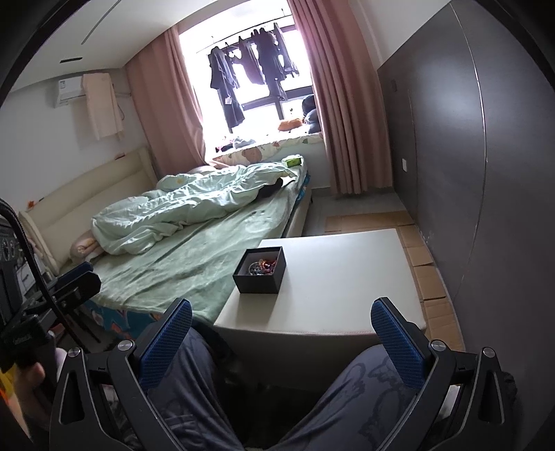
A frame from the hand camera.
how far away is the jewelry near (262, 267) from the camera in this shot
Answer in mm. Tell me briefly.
In camera coordinates, the jewelry near (262, 267) has a depth of 530 millimetres.
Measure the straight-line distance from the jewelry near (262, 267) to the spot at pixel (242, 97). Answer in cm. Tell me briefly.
The Euclidean distance from the jewelry near (262, 267) to the spot at pixel (242, 97) measures 285.5 centimetres.
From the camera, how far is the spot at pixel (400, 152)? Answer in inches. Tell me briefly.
The spot at pixel (400, 152) is at a depth of 54.6 inches.
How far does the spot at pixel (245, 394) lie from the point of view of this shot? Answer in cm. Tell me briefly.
From the viewpoint of this photo, the spot at pixel (245, 394) is 61.0 centimetres away.
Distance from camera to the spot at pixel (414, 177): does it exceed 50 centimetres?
Yes
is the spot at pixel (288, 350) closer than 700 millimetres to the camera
Yes
